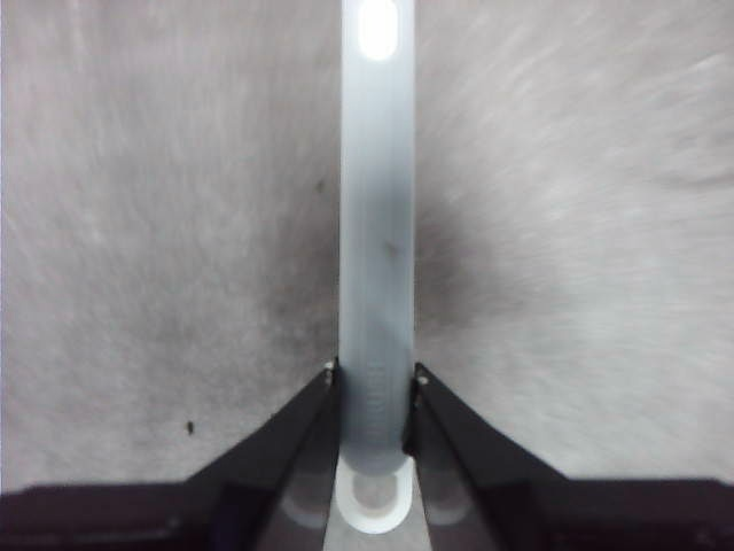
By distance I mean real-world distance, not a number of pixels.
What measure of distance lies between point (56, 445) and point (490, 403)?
175mm

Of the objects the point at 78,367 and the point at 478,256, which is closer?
the point at 78,367

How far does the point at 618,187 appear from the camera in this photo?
0.263 metres

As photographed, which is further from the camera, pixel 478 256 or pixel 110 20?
pixel 110 20

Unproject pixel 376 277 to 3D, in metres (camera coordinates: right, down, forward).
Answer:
(0.000, 0.000, 0.115)

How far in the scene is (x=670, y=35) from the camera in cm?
29.8

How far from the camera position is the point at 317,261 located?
0.237m

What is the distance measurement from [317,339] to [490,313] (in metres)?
0.079

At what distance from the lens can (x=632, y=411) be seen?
0.750 ft

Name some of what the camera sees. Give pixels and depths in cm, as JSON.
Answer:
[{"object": "handle", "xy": [377, 230], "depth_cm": 11.4}]

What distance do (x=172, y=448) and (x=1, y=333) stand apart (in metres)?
0.087

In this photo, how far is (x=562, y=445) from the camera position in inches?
8.71

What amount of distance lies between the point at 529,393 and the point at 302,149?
155 mm

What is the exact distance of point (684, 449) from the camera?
225 millimetres

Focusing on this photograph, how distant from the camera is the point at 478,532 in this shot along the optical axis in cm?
8.0

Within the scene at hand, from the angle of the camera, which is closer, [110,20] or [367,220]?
[367,220]

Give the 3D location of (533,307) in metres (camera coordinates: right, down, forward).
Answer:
(0.073, 0.014, 0.240)

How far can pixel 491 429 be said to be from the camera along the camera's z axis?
9.6 cm
